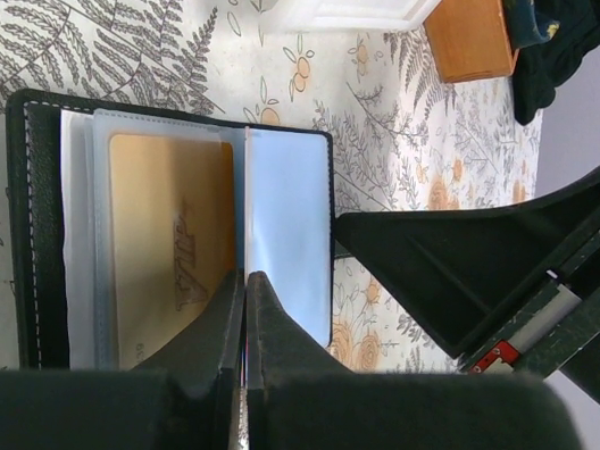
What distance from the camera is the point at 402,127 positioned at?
31.8 cm

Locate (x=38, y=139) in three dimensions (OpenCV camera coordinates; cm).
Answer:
(-6.0, -2.0, 10.6)

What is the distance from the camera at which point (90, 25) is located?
132 mm

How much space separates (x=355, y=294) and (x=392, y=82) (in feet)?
0.432

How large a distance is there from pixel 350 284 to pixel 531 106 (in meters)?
0.413

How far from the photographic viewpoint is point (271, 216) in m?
0.179

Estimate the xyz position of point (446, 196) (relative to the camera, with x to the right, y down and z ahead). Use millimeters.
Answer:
(113, -23, 393)

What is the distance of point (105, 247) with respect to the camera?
118 mm

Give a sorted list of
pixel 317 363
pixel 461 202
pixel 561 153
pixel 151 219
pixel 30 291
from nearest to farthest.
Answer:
pixel 317 363 → pixel 30 291 → pixel 151 219 → pixel 461 202 → pixel 561 153

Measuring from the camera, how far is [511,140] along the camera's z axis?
58.2 centimetres

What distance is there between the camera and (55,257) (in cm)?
10.9

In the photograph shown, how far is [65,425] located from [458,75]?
0.377m

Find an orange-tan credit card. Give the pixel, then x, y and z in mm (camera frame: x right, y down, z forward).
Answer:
(163, 227), at (-38, 1, 133)

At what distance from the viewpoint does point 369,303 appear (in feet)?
0.945

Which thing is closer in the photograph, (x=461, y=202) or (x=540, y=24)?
(x=540, y=24)

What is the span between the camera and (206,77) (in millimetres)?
171

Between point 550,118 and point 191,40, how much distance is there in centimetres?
74.0

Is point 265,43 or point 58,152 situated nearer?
point 58,152
